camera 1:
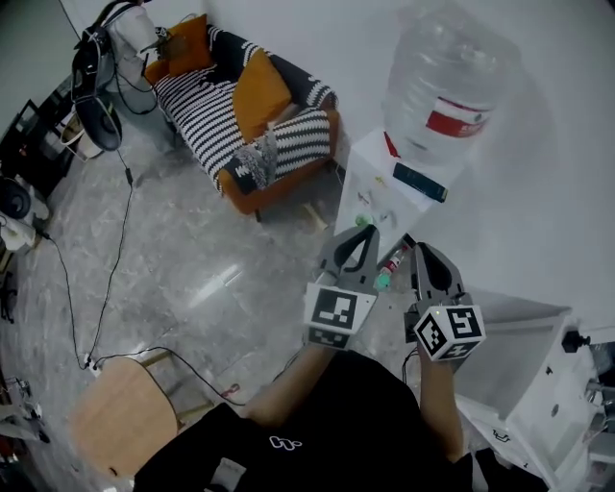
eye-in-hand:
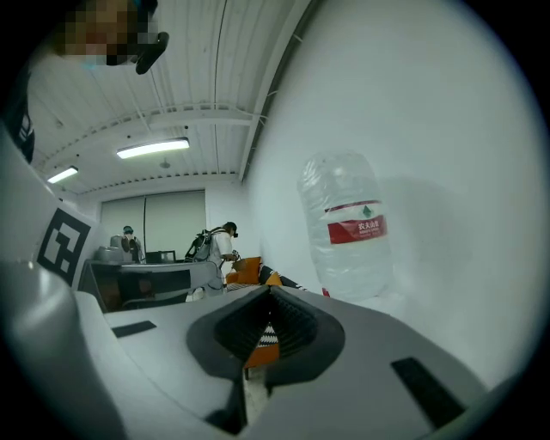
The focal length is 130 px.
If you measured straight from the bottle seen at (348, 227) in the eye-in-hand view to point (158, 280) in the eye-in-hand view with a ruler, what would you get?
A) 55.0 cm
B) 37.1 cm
B
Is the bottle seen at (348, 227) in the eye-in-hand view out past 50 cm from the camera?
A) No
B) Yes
A
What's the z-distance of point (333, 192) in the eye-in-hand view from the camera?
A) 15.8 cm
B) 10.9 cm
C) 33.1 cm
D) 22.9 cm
C
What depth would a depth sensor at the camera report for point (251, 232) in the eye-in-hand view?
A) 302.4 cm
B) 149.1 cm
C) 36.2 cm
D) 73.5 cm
A
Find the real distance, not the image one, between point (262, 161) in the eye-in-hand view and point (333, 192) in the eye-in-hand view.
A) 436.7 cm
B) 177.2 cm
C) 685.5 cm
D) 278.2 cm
B
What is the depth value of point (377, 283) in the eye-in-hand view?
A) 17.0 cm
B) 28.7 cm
B
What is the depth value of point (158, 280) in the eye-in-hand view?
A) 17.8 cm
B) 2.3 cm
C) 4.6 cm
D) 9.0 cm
D
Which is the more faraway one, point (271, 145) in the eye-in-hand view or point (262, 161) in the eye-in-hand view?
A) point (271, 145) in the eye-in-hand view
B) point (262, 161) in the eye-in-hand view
B
